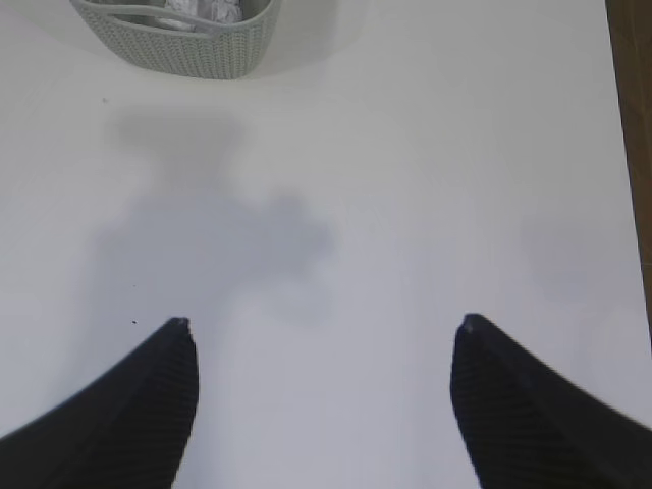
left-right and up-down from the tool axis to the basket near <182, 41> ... Left by 9 centimetres, then up by 4 centimetres.
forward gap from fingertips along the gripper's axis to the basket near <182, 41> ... 28 centimetres.
